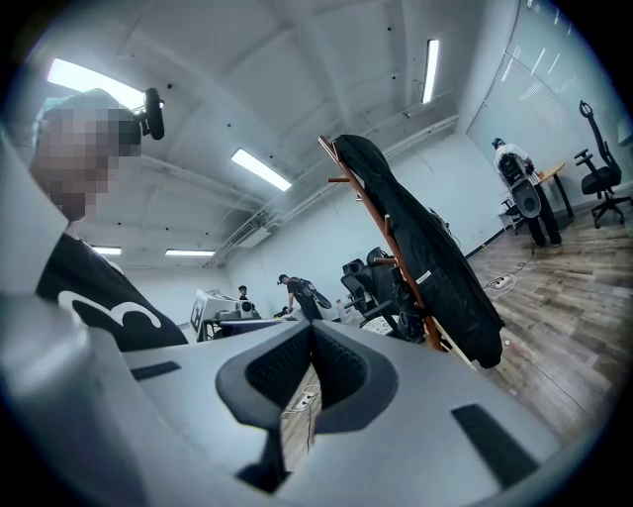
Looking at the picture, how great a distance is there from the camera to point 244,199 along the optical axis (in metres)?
3.255

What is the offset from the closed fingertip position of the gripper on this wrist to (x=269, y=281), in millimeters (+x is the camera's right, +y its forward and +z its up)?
(-1378, 4152, -864)

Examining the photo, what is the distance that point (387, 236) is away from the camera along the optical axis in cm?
55.0

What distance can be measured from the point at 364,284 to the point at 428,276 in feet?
5.919

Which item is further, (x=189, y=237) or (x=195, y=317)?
(x=189, y=237)

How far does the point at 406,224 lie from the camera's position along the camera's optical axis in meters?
0.472

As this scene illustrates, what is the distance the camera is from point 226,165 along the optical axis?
240.3 centimetres

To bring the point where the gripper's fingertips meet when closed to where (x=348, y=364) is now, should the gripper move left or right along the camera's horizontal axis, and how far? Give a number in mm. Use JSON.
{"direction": "right", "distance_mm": 25}

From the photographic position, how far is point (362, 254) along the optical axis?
3.344 metres

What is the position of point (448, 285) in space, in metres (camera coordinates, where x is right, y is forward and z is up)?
(0.426, 0.383, -0.113)

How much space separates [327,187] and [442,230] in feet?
10.577

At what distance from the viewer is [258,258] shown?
4462 millimetres

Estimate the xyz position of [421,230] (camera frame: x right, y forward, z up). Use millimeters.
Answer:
(353, 438, 69)

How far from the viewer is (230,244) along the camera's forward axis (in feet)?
12.811

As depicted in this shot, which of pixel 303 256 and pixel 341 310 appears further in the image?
pixel 303 256

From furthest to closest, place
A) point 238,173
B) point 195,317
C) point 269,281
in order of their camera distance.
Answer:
1. point 269,281
2. point 238,173
3. point 195,317

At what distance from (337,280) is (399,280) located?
3054 mm

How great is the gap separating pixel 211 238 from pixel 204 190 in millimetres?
1730

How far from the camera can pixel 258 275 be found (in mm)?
4425

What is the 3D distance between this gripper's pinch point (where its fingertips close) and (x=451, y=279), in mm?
521

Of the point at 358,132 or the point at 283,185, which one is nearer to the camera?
the point at 283,185

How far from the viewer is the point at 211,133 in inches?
68.20

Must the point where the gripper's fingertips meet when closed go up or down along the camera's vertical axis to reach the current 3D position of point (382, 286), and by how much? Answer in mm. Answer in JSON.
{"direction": "down", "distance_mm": 329}

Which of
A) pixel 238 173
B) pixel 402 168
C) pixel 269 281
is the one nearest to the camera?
pixel 238 173

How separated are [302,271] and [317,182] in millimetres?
2280

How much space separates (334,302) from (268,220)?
264.1cm

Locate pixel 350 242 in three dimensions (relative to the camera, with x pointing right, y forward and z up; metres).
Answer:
(0.806, 3.461, 0.202)
